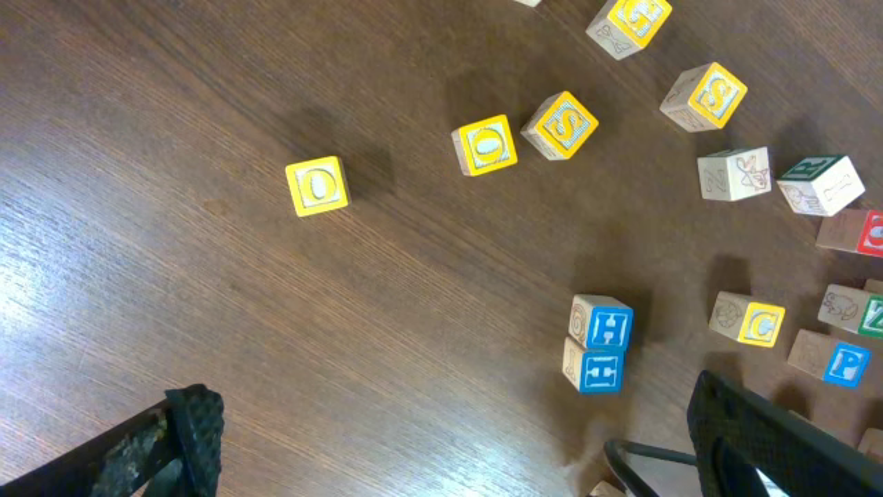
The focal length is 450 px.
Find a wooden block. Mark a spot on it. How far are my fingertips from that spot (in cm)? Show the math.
Where the fingertips would meet: pixel (438, 408), depth ~ 9.5 cm
Wooden block: pixel (820, 184), depth ~ 30.1 cm
Ahead = object depth - fingertip depth = 30.1 - 9.5 = 20.6 cm
Right of the fingertips ~ 25.7 cm
Down from the fingertips ~ -7.8 cm
Distance = sqrt(ahead**2 + right**2 + down**2) = sqrt(20.6**2 + 25.7**2 + (-7.8)**2) = 33.8 cm
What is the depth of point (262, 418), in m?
0.313
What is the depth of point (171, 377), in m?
0.300
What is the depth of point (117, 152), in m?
0.273
